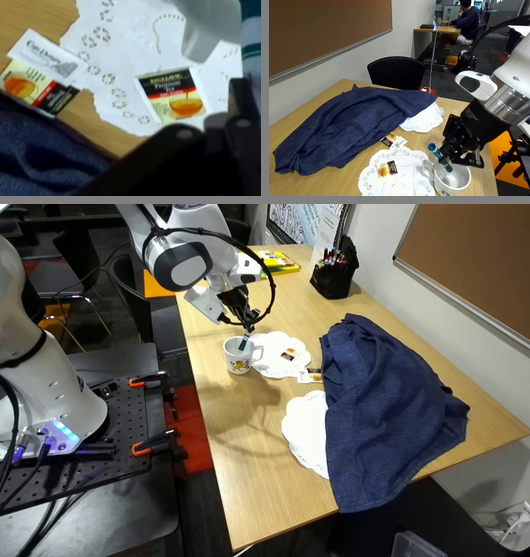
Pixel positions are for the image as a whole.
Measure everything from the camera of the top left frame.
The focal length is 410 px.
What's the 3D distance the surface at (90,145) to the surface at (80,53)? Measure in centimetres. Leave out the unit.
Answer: 12.4
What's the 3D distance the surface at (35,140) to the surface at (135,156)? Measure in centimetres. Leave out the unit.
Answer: 29.1
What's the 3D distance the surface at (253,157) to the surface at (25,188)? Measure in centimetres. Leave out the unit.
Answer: 32.5
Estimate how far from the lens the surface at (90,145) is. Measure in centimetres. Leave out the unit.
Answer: 43.5
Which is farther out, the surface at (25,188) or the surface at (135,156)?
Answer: surface at (25,188)
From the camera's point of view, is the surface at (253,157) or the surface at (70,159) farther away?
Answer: surface at (70,159)
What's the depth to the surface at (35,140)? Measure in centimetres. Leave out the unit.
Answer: 39.0
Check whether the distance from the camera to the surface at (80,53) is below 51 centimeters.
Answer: Yep.
